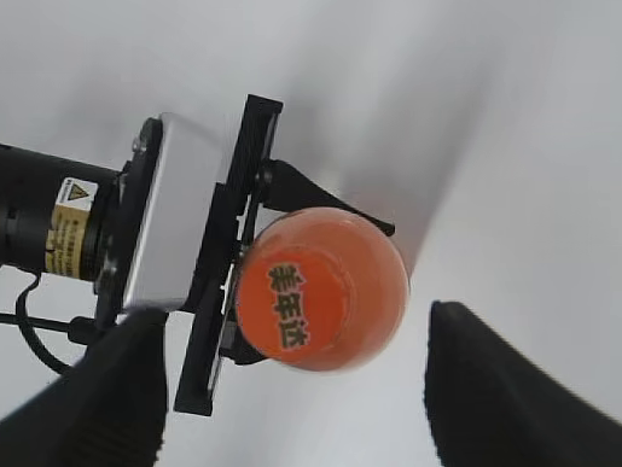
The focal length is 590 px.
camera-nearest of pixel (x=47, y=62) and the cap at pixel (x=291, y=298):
The cap at pixel (x=291, y=298).
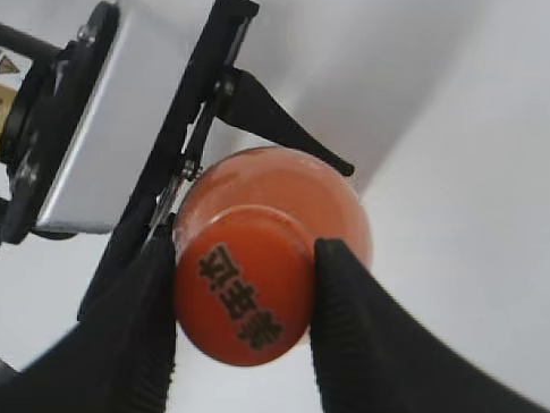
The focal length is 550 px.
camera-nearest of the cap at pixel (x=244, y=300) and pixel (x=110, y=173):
The cap at pixel (x=244, y=300).
